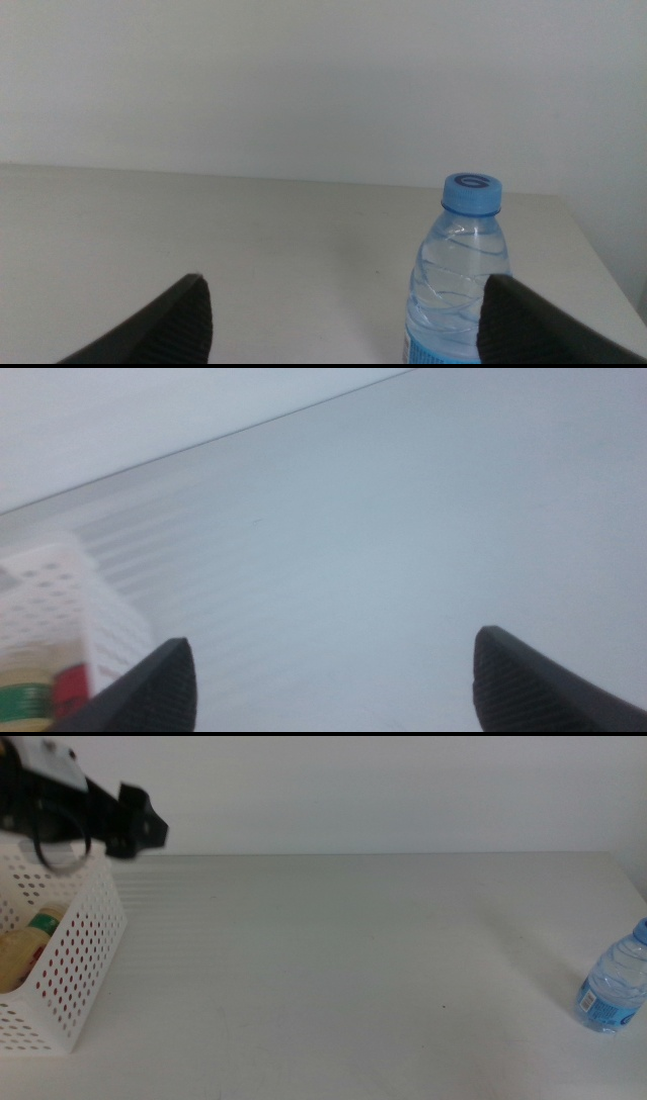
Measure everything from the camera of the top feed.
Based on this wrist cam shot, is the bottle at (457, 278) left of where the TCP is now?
no
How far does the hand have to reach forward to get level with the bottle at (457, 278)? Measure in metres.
around 0.117 metres
